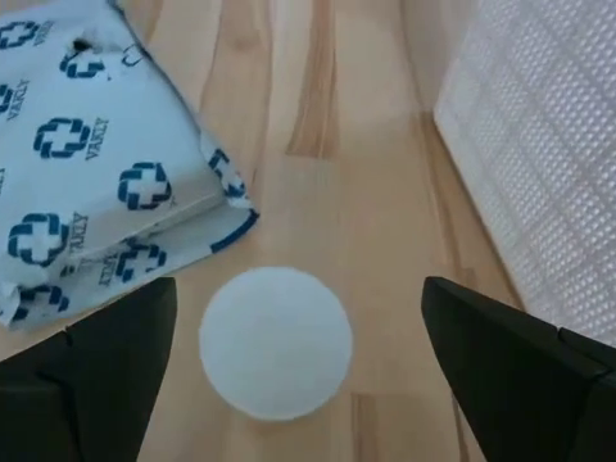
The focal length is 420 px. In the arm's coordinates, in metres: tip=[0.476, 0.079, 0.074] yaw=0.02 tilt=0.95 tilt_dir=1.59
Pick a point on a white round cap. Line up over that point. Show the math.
White round cap: pixel (275, 329)
Spot straight below the gripper: (308, 325)
Gap right in the picture ≈ -0.009 m
Gap up in the picture ≈ -0.002 m
Picture right, in the arm's axes = (cos(yaw), sin(yaw)) = (cos(0.02), sin(0.02)) = (1.000, 0.020)
Picture up, in the arm's axes = (-sin(yaw), cos(yaw)) = (-0.020, 1.000)
Move = gap right × picture right + gap up × picture up = -0.009 × (1.000, 0.020) + (-0.002) × (-0.020, 1.000) = (-0.009, -0.002) m
Target = tip + move = (0.476, 0.079) + (-0.009, -0.002) = (0.467, 0.077) m
Length of the move = √((-0.009)² + (-0.002)²) = 0.009 m
Lined up before moving (within 0.02 m)? 0.009 < 0.02, so yes
